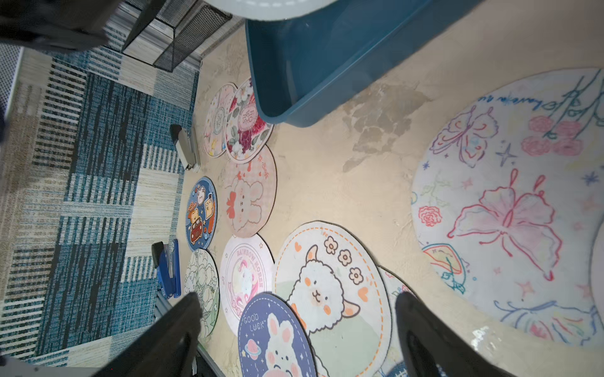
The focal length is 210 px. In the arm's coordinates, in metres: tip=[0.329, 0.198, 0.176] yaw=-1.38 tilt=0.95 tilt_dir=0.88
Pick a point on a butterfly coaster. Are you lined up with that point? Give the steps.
Butterfly coaster: at (510, 209)
Where the gripper would land if it went straight down: (408, 269)
Offset right in the image ≈ 0.082 m
Offset up in the image ≈ 0.051 m
Image right, in the arm's axes = (cos(yaw), sin(yaw)) = (cos(-1.38), sin(-1.38)) = (0.190, -0.982)
Image up, in the arm's axes = (-sin(yaw), cos(yaw)) = (0.982, 0.190)
Move = offset right · image right + offset up · image up = 0.082 · (0.190, -0.982) + 0.051 · (0.982, 0.190) = (0.066, -0.071) m
New position = tip + move = (0.329, 0.198) + (0.066, -0.071) = (0.395, 0.127) m
Length of the move = √(0.066² + (-0.071)²) = 0.097 m
Lined up (within 0.02 m)? 0.097 ≥ 0.02, so no
